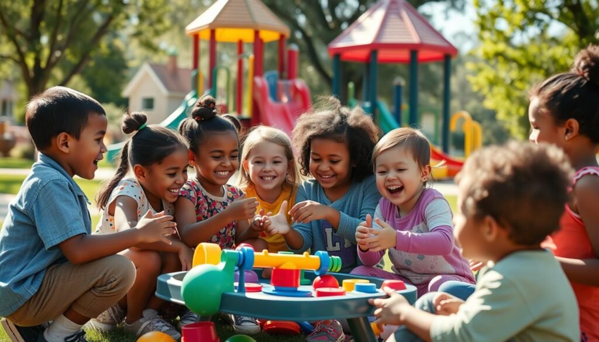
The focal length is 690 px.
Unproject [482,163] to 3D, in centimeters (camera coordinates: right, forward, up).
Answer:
(58, 218, 2)

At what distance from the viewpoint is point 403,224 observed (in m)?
3.65

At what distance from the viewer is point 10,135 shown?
29031mm

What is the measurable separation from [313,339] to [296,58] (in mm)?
12959

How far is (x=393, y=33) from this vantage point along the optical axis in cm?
1556

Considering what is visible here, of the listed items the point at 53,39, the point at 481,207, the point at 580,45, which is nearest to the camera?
the point at 481,207

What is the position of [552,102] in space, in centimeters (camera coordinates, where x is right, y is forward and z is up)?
(109, 295, 30)

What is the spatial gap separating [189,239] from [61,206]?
893 mm

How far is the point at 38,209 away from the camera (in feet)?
10.0

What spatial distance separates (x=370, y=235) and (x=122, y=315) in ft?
4.98

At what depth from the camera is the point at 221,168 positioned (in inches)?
161

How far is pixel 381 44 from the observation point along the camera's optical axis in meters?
15.2

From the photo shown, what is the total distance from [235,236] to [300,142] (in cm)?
70

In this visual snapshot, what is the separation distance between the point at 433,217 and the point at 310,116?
1.12 m

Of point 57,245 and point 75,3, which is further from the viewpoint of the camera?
point 75,3

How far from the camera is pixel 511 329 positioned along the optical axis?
2094mm

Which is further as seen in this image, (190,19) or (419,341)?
(190,19)

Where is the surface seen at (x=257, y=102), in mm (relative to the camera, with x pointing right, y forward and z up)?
(-909, 14891, 1500)

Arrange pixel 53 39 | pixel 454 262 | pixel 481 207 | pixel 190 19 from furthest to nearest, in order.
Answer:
1. pixel 190 19
2. pixel 53 39
3. pixel 454 262
4. pixel 481 207

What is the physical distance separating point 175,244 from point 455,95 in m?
72.8

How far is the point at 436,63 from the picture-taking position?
33.6m

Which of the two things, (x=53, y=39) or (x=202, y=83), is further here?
(x=53, y=39)

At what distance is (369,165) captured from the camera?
13.5 feet
